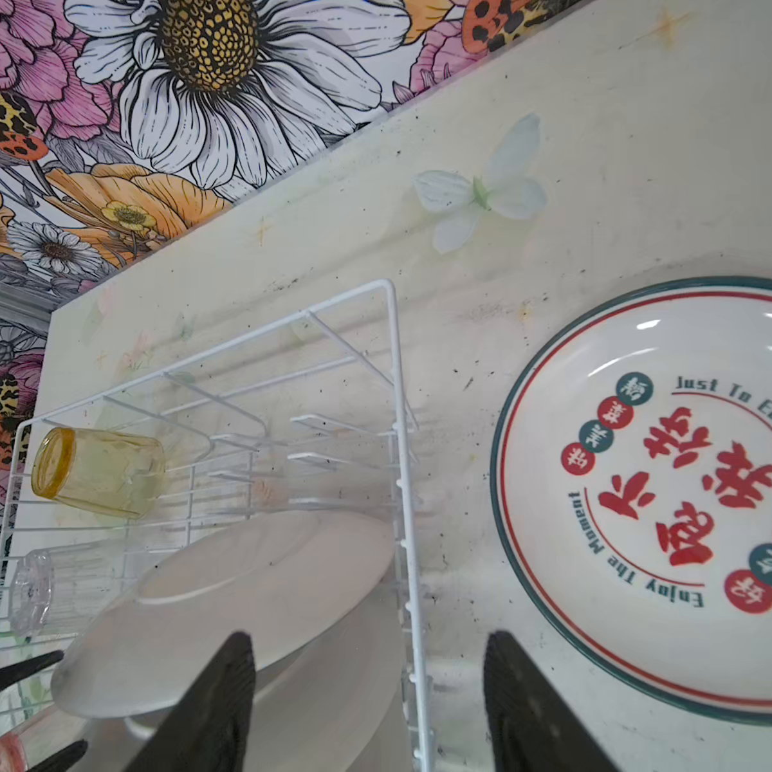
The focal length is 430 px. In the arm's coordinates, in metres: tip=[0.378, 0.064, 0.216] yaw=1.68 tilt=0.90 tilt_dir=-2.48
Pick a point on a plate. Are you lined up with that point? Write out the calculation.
Plate: at (742, 451)
Spot straight below the gripper: (542, 581)
Offset right in the image ~ 0.099 m
Offset up in the image ~ 0.061 m
Image right, in the arm's axes = (cos(yaw), sin(yaw)) = (cos(1.68), sin(1.68)) = (-0.109, 0.994)
Image up, in the arm's axes = (-sin(yaw), cos(yaw)) = (-0.994, -0.109)
Move = offset right * image right + offset up * image up = 0.099 * (-0.109, 0.994) + 0.061 * (-0.994, -0.109) = (-0.071, 0.092) m
Goal = tip + move = (0.378, 0.064) + (-0.071, 0.092) = (0.307, 0.156) m
Length of the move = sqrt((-0.071)**2 + 0.092**2) = 0.116 m
Lined up (within 0.02 m)? 0.116 >= 0.02, so no
